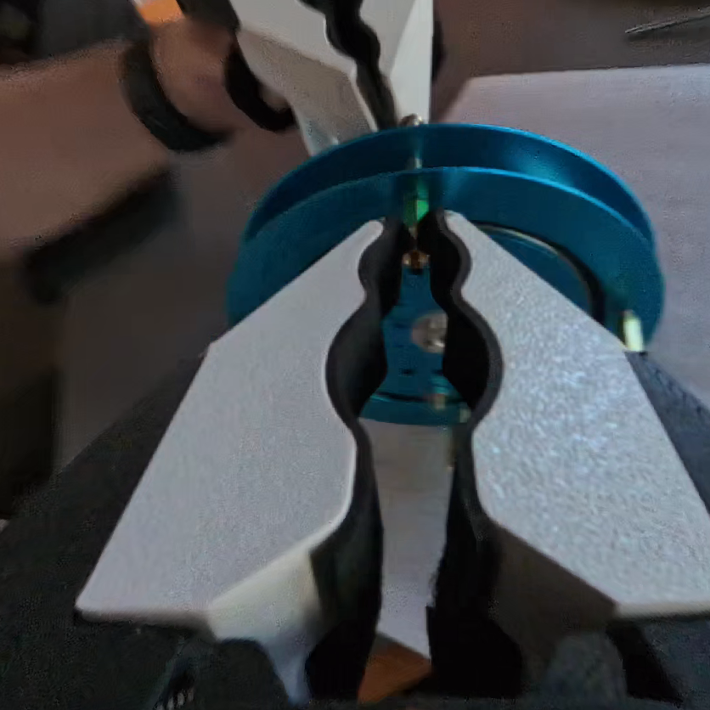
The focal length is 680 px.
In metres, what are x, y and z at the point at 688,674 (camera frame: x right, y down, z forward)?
(0.029, 0.027, 0.060)

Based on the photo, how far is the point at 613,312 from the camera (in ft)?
0.58

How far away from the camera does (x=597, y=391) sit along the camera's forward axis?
86 mm

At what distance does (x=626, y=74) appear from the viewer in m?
0.32

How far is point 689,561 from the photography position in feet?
0.22

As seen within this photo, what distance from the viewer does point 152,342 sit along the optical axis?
1.165 ft

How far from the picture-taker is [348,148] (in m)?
0.16

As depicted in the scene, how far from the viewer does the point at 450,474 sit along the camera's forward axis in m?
0.24

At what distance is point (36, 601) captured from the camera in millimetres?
71

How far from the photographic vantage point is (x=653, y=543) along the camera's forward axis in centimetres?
6.9
